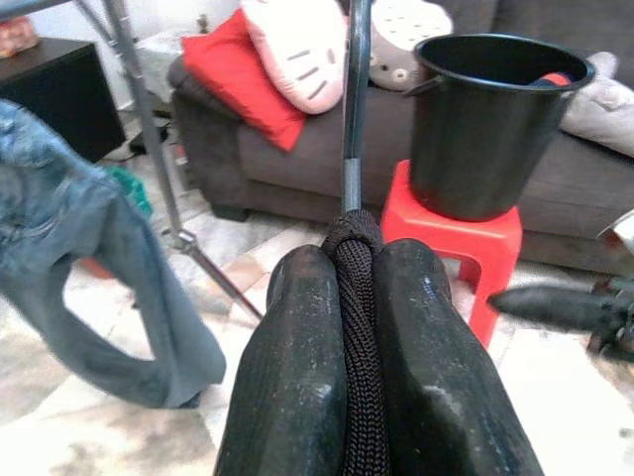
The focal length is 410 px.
Between the surface at column 302, row 147 and the surface at column 441, row 298, the greater distance from the camera belongs to the surface at column 302, row 147.
The distance between the lens and the surface at column 161, row 415 is 34 inches.
The surface at column 577, row 130 sits 36 inches from the camera.
Looking at the surface at column 530, row 306 and the surface at column 109, row 314, what sits nearer the lens is the surface at column 530, row 306.
The range from the camera to the surface at column 53, row 151 is 15 inches.
